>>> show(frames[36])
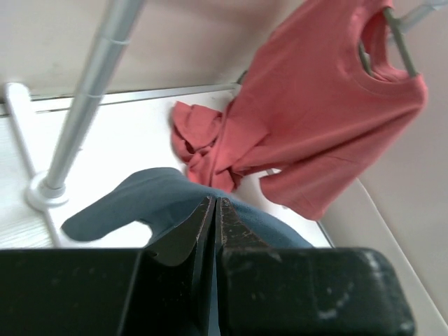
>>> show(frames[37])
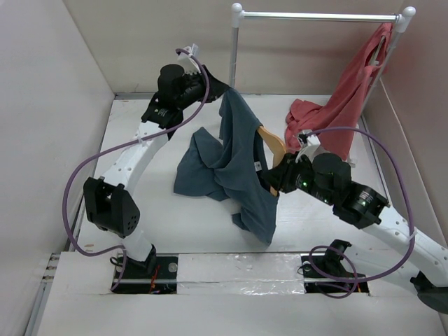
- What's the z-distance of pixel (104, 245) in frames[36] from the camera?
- 43.0 centimetres
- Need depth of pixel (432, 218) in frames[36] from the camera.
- 63.6 centimetres
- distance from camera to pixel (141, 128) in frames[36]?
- 56.7 centimetres
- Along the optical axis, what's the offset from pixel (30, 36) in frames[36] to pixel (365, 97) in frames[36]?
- 7.3 centimetres
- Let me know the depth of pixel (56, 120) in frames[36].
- 47.5 centimetres
